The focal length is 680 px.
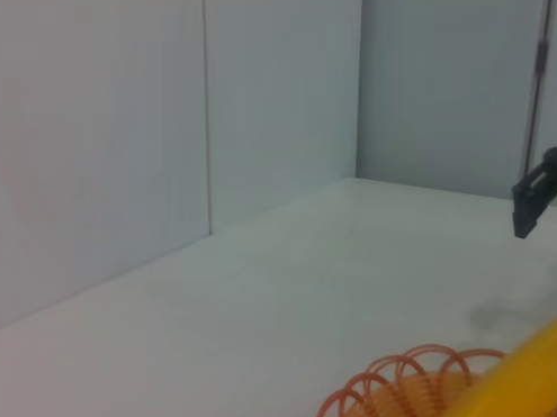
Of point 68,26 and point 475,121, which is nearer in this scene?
point 68,26

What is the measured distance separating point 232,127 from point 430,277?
0.293 meters

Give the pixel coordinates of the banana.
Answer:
(504, 399)

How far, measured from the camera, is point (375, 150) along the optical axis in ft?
3.688

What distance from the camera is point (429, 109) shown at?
105.8 cm

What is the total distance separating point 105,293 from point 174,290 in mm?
66

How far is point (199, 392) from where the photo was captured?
49.5cm

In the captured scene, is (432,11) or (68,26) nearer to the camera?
(68,26)

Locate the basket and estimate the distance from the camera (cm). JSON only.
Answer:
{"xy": [380, 410], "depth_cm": 40.3}

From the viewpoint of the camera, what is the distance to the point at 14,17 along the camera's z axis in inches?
21.47

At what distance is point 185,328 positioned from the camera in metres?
0.593

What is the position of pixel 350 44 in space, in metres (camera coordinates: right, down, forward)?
(0.110, -0.252, 1.051)

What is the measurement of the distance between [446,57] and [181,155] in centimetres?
48.0

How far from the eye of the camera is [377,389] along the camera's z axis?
1.372ft

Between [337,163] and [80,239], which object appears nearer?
[80,239]

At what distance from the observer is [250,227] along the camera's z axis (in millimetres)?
866

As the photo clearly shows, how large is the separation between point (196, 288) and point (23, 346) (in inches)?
6.86

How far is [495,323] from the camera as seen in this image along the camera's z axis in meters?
0.606

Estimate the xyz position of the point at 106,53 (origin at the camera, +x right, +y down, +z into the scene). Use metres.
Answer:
(-0.157, -0.142, 0.631)
